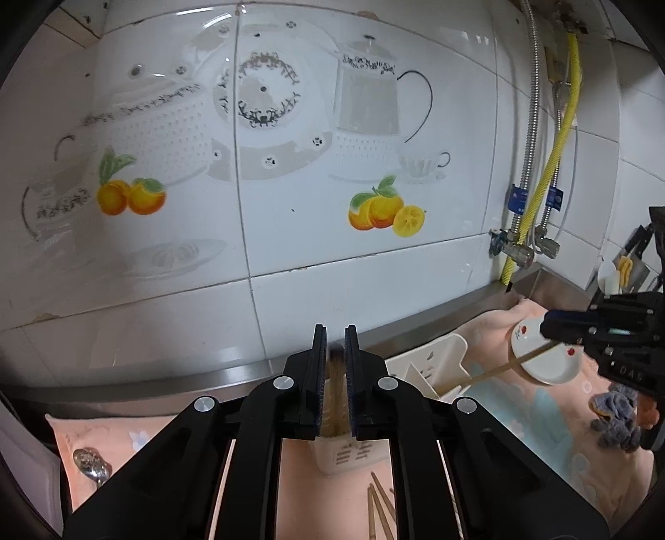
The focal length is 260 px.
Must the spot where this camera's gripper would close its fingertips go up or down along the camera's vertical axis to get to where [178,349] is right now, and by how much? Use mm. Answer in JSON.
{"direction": "down", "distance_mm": 51}

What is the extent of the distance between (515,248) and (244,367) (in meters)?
0.420

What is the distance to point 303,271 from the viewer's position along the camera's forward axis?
24.9 centimetres

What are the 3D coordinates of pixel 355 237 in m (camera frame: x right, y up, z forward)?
(0.021, 0.031, 0.256)

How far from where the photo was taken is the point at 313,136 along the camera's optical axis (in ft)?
0.631

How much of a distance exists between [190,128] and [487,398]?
514 millimetres

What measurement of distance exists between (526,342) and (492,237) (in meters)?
0.254

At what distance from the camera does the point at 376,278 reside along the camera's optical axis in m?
0.293

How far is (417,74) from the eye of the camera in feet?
0.641

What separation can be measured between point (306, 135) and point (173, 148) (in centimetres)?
10.8

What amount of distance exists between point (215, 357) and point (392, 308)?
0.226m

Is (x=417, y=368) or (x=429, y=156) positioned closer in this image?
(x=429, y=156)

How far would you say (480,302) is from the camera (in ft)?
1.290

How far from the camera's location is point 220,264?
21.0cm

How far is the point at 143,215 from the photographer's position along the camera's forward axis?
0.161m

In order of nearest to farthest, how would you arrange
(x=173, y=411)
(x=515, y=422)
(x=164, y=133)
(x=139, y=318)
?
(x=164, y=133), (x=139, y=318), (x=173, y=411), (x=515, y=422)

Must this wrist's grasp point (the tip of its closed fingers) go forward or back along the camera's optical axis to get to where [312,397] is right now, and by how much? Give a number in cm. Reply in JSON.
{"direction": "back", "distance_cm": 5.5}

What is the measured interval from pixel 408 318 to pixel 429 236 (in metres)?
0.122

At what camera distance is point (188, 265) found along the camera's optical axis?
197 mm

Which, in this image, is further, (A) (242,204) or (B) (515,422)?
(B) (515,422)

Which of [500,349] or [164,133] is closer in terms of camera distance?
[164,133]

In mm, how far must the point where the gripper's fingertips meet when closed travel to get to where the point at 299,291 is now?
132

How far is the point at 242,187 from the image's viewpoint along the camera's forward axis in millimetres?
189

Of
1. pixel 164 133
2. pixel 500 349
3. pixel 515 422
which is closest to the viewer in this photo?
pixel 164 133

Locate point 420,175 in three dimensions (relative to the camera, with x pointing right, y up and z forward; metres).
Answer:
(0.092, 0.100, 0.253)

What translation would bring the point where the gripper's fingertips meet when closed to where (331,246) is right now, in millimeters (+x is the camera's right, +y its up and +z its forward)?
(-3, 56, 119)

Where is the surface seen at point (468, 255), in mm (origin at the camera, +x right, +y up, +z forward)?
(203, 20, 353)
